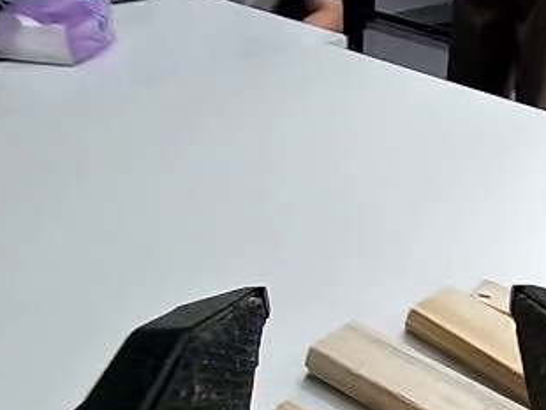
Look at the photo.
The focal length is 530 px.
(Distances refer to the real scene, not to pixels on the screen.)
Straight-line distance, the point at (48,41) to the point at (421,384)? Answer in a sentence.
The distance separating the point at (48,41) and the point at (421,384) is roughly 60.5 cm.
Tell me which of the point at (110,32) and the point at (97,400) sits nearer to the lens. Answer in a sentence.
Comparing the point at (110,32) with the point at (97,400), the nearer to the camera is the point at (97,400).
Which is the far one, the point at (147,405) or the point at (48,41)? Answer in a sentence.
Out of the point at (147,405) and the point at (48,41), the one further from the camera is the point at (48,41).
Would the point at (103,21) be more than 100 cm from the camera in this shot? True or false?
false
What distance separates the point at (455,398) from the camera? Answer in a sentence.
The camera sees the point at (455,398) at a depth of 22.3 cm.
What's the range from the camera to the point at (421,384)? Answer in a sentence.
In camera coordinates, the point at (421,384) has a depth of 23.0 cm.
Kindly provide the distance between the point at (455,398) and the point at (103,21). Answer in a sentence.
The segment joining the point at (455,398) and the point at (103,21) has a length of 65.1 cm.
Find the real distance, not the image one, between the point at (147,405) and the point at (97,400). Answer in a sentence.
The actual distance between the point at (147,405) and the point at (97,400) is close to 0.6 cm.
